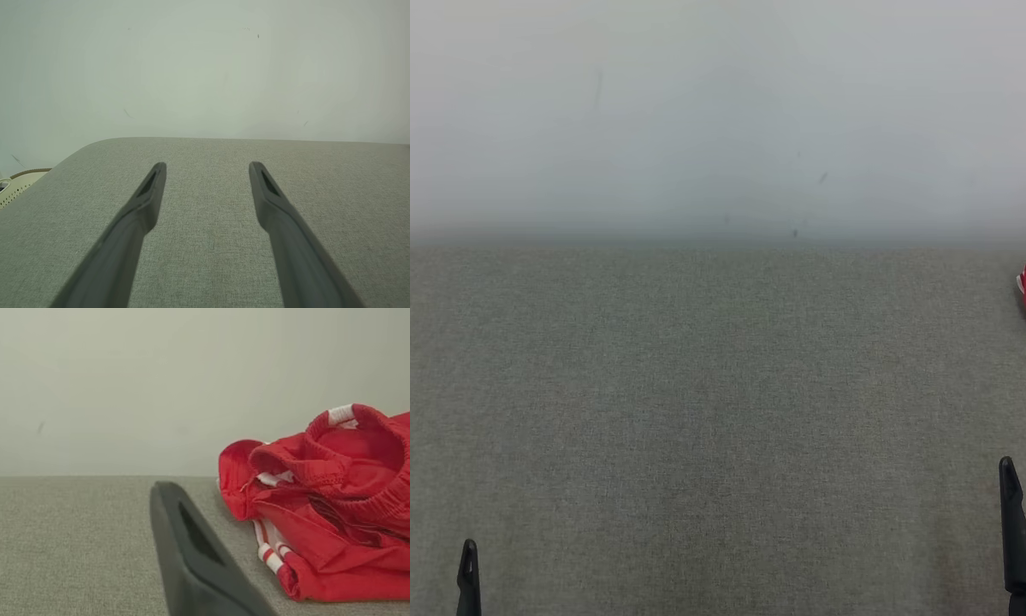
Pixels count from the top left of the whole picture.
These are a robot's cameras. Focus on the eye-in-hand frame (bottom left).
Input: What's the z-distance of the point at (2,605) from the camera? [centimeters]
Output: 27.7 cm
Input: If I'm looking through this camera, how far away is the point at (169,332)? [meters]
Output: 0.568 m
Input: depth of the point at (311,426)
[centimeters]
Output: 39.6 cm
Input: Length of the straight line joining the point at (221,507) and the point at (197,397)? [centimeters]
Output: 21.5 cm
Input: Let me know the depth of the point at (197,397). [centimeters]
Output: 60.4 cm
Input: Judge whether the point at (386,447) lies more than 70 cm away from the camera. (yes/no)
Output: no
